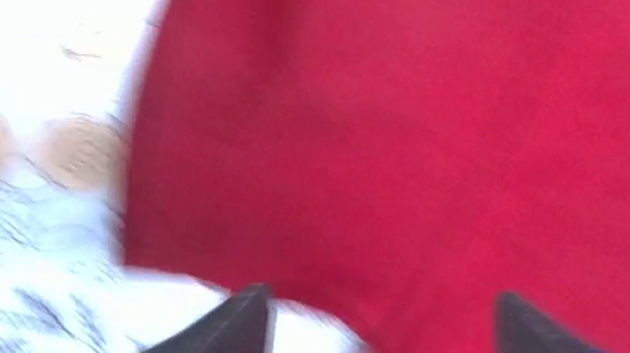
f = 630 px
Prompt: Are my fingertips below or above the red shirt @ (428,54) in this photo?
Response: below

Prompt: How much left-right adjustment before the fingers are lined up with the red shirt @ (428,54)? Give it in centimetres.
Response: 1.7 cm to the right

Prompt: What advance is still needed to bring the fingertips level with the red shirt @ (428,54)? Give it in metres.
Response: 0.122 m

